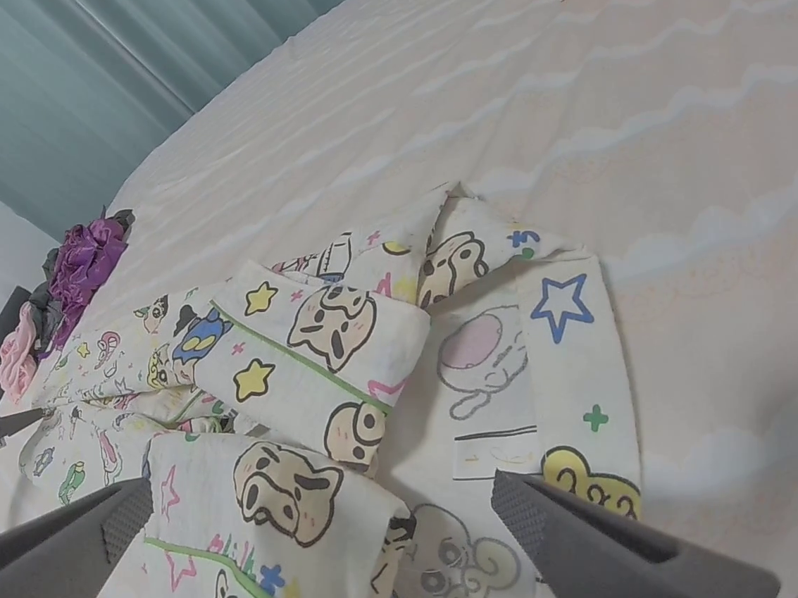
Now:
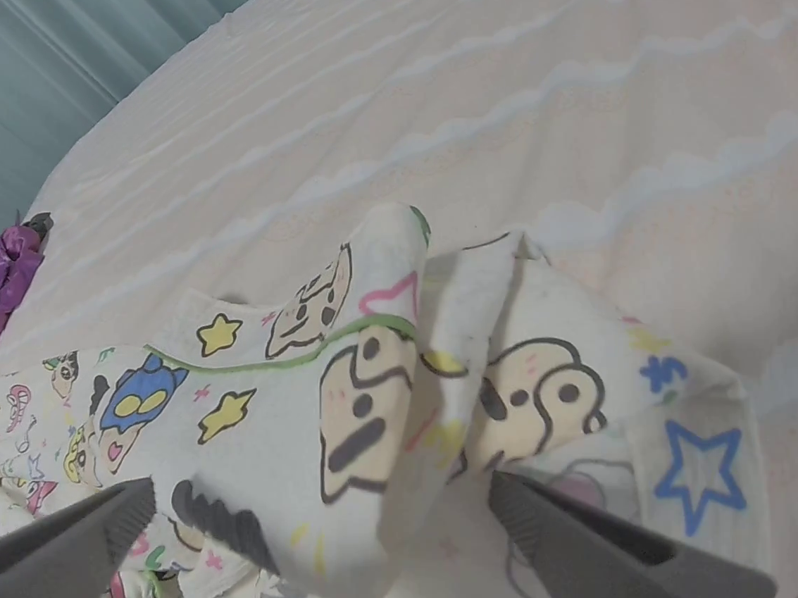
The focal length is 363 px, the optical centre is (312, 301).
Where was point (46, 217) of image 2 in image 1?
[128, 213]
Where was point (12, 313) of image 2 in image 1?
[97, 289]
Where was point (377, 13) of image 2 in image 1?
[409, 42]
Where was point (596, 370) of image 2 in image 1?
[481, 240]
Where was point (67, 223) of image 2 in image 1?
[149, 217]
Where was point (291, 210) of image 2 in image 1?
[333, 190]
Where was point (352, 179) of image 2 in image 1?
[374, 167]
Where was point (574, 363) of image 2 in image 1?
[471, 239]
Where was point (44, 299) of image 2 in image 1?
[131, 273]
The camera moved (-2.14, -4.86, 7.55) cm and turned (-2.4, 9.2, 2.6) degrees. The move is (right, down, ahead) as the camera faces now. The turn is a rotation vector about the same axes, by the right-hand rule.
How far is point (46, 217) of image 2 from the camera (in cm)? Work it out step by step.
Match in image 1: (128, 213)
Lens distortion: too large to triangulate
Depth by eye ≈ 65.5 cm
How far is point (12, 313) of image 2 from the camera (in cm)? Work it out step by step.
Match in image 1: (97, 289)
Lens distortion: too large to triangulate
Depth by eye ≈ 51.2 cm
